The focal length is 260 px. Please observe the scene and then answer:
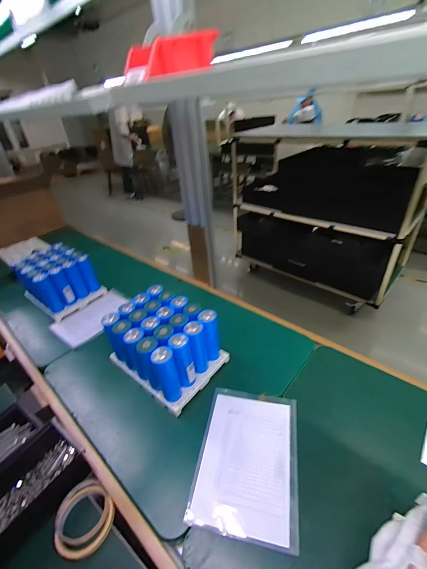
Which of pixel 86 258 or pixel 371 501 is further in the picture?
pixel 86 258

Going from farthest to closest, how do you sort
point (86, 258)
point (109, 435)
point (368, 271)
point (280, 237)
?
point (280, 237) > point (368, 271) > point (86, 258) > point (109, 435)

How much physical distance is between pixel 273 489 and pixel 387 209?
8.481ft

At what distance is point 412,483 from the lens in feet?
1.365

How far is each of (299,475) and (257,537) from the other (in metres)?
0.106

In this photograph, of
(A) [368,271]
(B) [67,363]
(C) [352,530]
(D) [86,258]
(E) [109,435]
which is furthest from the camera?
(A) [368,271]

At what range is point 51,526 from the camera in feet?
1.424

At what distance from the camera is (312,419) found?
0.511 m

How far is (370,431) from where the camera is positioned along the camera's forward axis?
1.616ft

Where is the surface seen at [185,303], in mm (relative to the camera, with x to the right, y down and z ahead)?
(-64, 43, 604)

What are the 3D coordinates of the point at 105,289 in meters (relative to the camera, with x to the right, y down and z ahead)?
(-0.369, 0.018, 0.906)

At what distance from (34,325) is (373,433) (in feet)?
3.065

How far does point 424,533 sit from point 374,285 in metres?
1.707

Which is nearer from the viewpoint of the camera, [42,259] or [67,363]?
[67,363]

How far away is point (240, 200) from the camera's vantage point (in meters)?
2.158

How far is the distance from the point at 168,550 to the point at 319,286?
1.757 meters

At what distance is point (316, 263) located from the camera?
2.042 m

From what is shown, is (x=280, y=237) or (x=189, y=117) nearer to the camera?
(x=189, y=117)

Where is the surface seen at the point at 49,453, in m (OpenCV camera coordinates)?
(-0.319, 0.330, 0.515)

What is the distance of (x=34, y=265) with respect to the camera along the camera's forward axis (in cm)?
79.2

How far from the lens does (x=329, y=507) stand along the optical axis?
39.5 centimetres

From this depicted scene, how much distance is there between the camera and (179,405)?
530mm

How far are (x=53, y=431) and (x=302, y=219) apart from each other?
1.825 meters
